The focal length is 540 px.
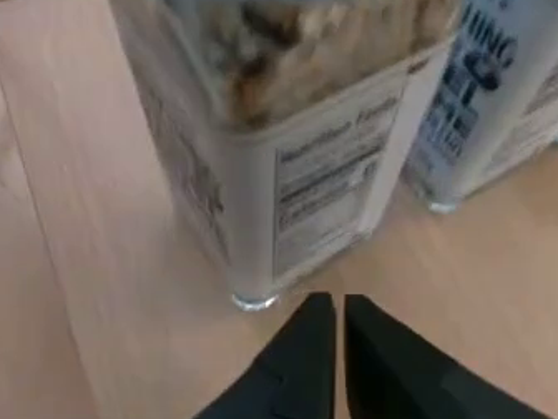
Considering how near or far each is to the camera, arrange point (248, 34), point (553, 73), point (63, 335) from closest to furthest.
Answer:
point (248, 34) → point (553, 73) → point (63, 335)

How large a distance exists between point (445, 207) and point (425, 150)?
0.02 m

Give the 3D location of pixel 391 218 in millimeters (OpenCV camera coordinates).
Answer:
(31, 3, 146)

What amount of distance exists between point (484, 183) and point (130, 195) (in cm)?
9.6

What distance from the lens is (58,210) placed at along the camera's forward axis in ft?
0.48

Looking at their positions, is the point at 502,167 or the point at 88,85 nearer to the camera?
the point at 502,167

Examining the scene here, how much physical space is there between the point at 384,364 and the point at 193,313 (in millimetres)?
69

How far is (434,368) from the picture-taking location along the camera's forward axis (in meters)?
0.07

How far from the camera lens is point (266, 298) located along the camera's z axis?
0.13 meters

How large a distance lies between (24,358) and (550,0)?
172mm

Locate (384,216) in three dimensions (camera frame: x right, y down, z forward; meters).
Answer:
(0.029, 0.002, 0.146)

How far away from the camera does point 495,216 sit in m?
0.15

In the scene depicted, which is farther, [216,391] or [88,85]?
[88,85]

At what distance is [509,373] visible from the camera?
128mm

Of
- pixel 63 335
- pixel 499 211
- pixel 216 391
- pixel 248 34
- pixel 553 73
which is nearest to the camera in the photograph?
pixel 248 34

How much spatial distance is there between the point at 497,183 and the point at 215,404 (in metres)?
0.12

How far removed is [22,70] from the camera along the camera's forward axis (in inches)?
6.65

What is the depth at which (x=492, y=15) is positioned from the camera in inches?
3.82

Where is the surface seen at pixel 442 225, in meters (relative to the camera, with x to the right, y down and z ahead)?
(0.045, 0.004, 0.146)

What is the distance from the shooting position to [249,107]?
0.234 ft

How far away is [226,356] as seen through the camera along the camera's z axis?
0.13m

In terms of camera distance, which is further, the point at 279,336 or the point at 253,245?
the point at 253,245
